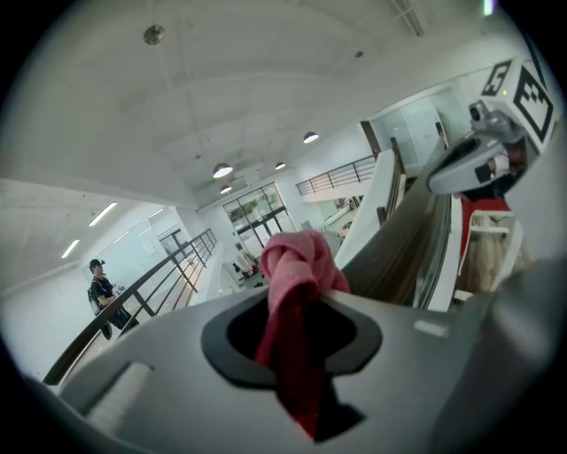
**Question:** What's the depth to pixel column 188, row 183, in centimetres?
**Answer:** 501 cm

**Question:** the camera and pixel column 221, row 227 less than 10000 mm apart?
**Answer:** Yes

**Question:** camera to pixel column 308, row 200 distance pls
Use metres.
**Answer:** 8.14 m

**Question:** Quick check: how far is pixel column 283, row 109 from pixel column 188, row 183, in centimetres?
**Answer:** 483 cm

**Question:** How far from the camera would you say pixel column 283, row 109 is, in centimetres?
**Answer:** 360 cm

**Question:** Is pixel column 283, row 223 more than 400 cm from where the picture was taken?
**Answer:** Yes

